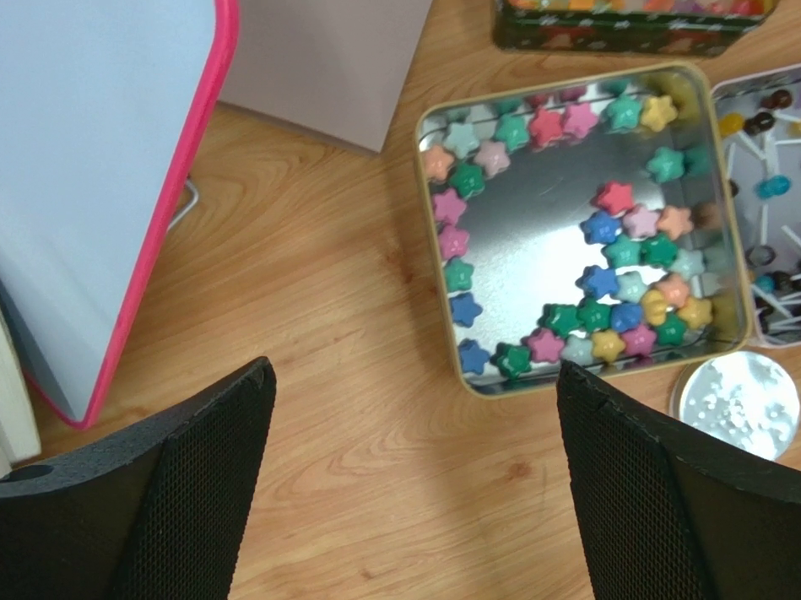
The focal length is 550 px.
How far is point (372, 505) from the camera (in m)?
0.388
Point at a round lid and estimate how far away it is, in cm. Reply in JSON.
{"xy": [733, 396], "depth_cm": 37.8}
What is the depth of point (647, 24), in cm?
34.1
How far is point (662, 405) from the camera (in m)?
0.388
